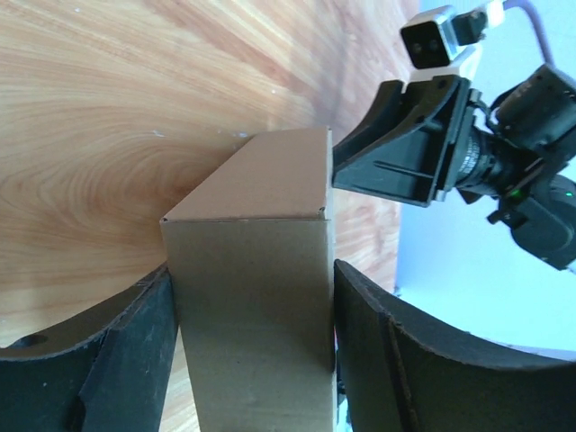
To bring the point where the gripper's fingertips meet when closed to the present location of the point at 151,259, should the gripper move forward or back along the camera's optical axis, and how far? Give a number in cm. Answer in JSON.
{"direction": "forward", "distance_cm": 4.9}

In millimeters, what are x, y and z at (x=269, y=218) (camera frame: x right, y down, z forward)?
(-6, 1, 113)

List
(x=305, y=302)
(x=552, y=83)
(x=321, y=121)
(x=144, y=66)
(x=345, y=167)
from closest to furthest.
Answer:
(x=305, y=302)
(x=144, y=66)
(x=345, y=167)
(x=552, y=83)
(x=321, y=121)

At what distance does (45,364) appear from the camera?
0.052m

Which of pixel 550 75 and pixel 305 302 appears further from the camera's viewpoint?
pixel 550 75

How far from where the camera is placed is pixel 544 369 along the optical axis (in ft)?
0.144

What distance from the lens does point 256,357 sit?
12.9cm

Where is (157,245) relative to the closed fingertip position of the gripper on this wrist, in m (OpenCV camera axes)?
(-0.057, -0.003, 0.053)

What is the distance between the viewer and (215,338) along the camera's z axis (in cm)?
12.8

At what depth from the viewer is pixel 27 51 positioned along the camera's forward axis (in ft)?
0.438

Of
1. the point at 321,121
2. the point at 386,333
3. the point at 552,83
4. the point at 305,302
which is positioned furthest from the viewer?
the point at 321,121

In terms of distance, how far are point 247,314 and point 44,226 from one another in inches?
3.50

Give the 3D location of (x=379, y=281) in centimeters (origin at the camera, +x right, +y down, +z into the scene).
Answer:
(15.4, 11.1, 67.4)

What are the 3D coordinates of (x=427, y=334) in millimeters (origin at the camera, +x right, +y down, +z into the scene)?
(29, 24, 81)

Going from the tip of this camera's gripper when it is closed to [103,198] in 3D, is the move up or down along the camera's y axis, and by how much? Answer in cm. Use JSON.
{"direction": "up", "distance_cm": 2.7}

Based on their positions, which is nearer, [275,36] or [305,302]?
[305,302]

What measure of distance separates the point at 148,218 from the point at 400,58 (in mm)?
594

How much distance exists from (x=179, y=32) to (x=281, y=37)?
0.118m

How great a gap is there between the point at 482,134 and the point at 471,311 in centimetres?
56.7

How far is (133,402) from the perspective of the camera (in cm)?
9.0

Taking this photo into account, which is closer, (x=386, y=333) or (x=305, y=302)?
(x=386, y=333)

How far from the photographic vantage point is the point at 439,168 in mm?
303

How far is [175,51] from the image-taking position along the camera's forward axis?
20.0 cm

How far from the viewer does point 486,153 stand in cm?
33.3

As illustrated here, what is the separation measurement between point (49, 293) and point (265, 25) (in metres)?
0.226

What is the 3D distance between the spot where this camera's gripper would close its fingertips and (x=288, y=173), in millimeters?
40

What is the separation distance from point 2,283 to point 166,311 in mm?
66
